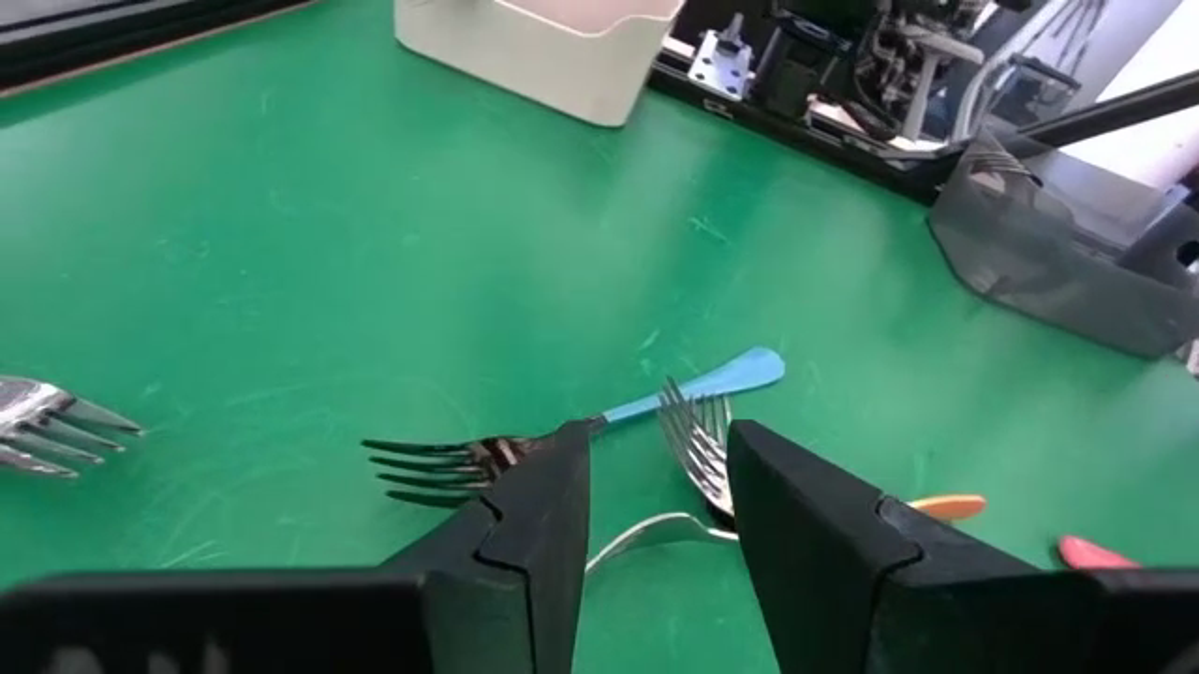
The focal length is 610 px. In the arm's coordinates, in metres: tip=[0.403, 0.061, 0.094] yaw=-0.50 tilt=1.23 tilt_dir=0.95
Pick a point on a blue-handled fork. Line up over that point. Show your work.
Blue-handled fork: at (439, 474)
Where the gripper would land: (535, 656)
Gap right in the picture ≈ -0.037 m
Gap up in the picture ≈ 0.051 m
Picture right, in the arm's axes = (cos(yaw), sin(yaw)) = (cos(-0.50), sin(-0.50)) = (0.878, -0.479)
Picture up, in the arm's axes = (-sin(yaw), cos(yaw)) = (0.479, 0.878)
Move = gap right × picture right + gap up × picture up = -0.037 × (0.878, -0.479) + 0.051 × (0.479, 0.878) = (-0.008, 0.063) m
Goal = tip + move = (0.403, 0.061) + (-0.008, 0.063) = (0.395, 0.124) m
Distance to move = √((-0.008)² + 0.063²) = 0.064 m
Lined up before moving (within 0.02 m)? 0.064 ≥ 0.02, so no
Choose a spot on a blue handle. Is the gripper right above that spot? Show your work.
Blue handle: at (755, 367)
Where the gripper would land: (535, 656)
Gap right in the picture ≈ 0.095 m
Gap up in the picture ≈ 0.142 m
Picture right, in the arm's axes = (cos(yaw), sin(yaw)) = (cos(-0.50), sin(-0.50)) = (0.878, -0.479)
Picture up, in the arm's axes = (-sin(yaw), cos(yaw)) = (0.479, 0.878)
Move = gap right × picture right + gap up × picture up = 0.095 × (0.878, -0.479) + 0.142 × (0.479, 0.878) = (0.151, 0.079) m
Goal = tip + move = (0.403, 0.061) + (0.151, 0.079) = (0.554, 0.140) m
Distance to move = √(0.151² + 0.079²) = 0.170 m
Lined up (within 0.02 m)? 0.170 ≥ 0.02, so no
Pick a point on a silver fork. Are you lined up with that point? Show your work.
Silver fork: at (47, 418)
Where the gripper would land: (535, 656)
Gap right in the picture ≈ -0.144 m
Gap up in the picture ≈ 0.041 m
Picture right, in the arm's axes = (cos(yaw), sin(yaw)) = (cos(-0.50), sin(-0.50)) = (0.878, -0.479)
Picture up, in the arm's axes = (-sin(yaw), cos(yaw)) = (0.479, 0.878)
Move = gap right × picture right + gap up × picture up = -0.144 × (0.878, -0.479) + 0.041 × (0.479, 0.878) = (-0.107, 0.105) m
Goal = tip + move = (0.403, 0.061) + (-0.107, 0.105) = (0.296, 0.166) m
Distance to move = √((-0.107)² + 0.105²) = 0.150 m
Lined up (within 0.02 m)? 0.150 ≥ 0.02, so no
